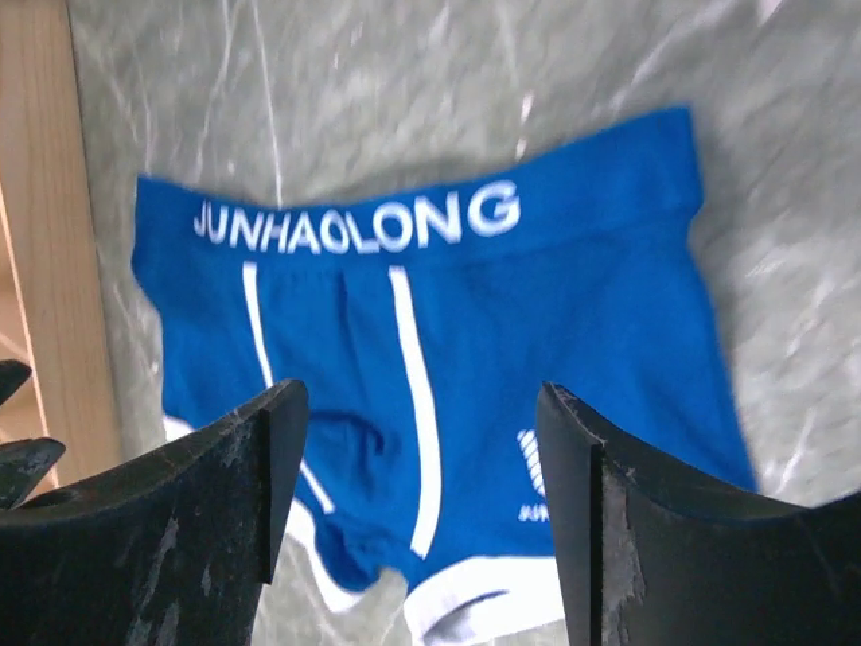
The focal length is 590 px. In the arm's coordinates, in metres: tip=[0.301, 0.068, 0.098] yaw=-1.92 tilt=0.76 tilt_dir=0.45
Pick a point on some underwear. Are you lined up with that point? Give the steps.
Underwear: pixel (563, 323)
Where the gripper would land if it went straight down: (551, 307)
Offset right in the picture: about 0.004 m
Offset up in the picture: about -0.006 m
Picture right, in the arm's axes = (cos(yaw), sin(yaw)) = (cos(-1.92), sin(-1.92)) = (-0.342, -0.940)
Picture up, in the arm's axes = (-sin(yaw), cos(yaw)) = (0.940, -0.342)
Move = offset right * picture right + offset up * picture up = 0.004 * (-0.342, -0.940) + (-0.006) * (0.940, -0.342) = (-0.007, -0.002) m
Target = tip + move = (0.301, 0.068) + (-0.007, -0.002) = (0.294, 0.066) m
Distance to move = sqrt((-0.007)^2 + (-0.002)^2) = 0.007 m
Lined up (within 0.02 m)? 0.007 < 0.02, so yes
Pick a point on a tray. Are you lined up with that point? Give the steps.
Tray: pixel (24, 201)
Where the gripper would land if it went straight down: (551, 307)
Offset right in the picture: about -0.324 m
Offset up in the picture: about 0.013 m
Picture right, in the arm's axes = (cos(yaw), sin(yaw)) = (cos(-1.92), sin(-1.92)) = (-0.342, -0.940)
Picture up, in the arm's axes = (-sin(yaw), cos(yaw)) = (0.940, -0.342)
Move = offset right * picture right + offset up * picture up = -0.324 * (-0.342, -0.940) + 0.013 * (0.940, -0.342) = (0.123, 0.300) m
Target = tip + move = (0.301, 0.068) + (0.123, 0.300) = (0.424, 0.368) m
Distance to move = sqrt(0.123^2 + 0.300^2) = 0.324 m
Lined up (within 0.02 m)? 0.324 >= 0.02, so no
